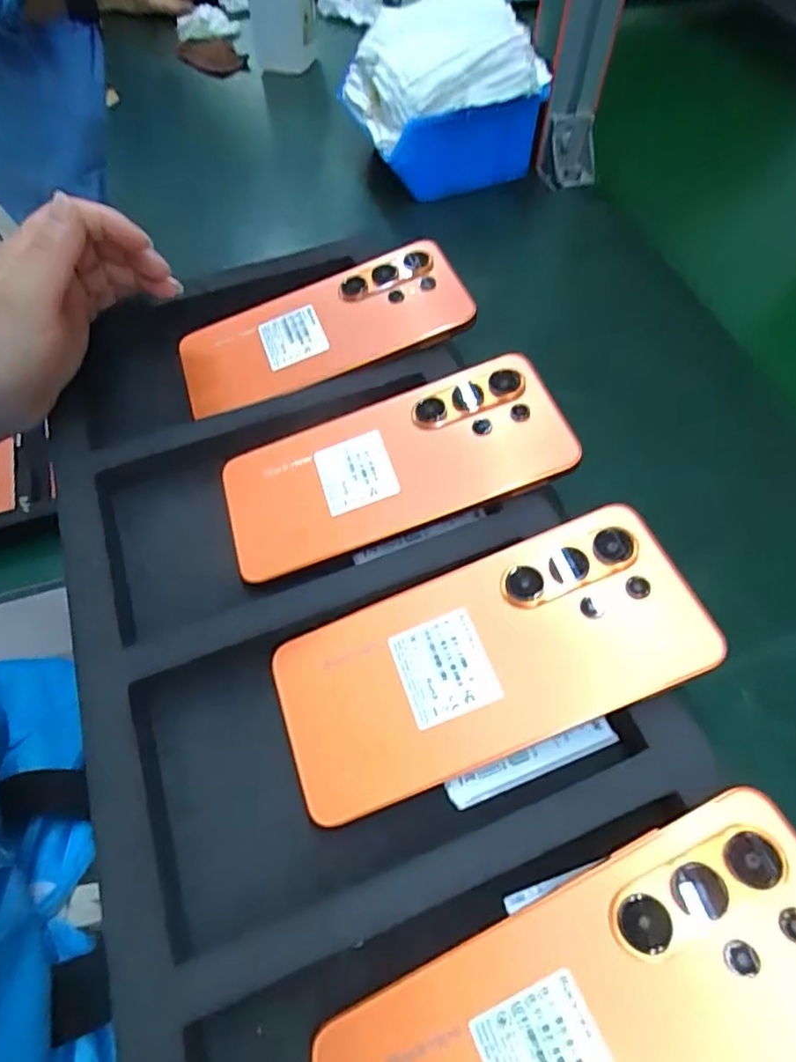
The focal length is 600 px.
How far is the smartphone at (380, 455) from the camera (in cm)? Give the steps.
Opposite edges: (230, 529), (559, 407)
Physical span across the line of sight ≈ 17.4 cm
Span in the image = √((559 − 230)² + (529 − 407)²) = 351 px
Depth = focal length × physical span / span in the image = 600 × 17.4 / 351 = 29.7 cm
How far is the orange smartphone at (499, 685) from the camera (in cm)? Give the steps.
Opposite edges: (290, 748), (686, 582)
Physical span across the line of sight ≈ 17.5 cm
Span in the image = √((686 − 290)² + (748 − 582)²) = 429 px
Depth = focal length × physical span / span in the image = 600 × 17.5 / 429 = 24.5 cm
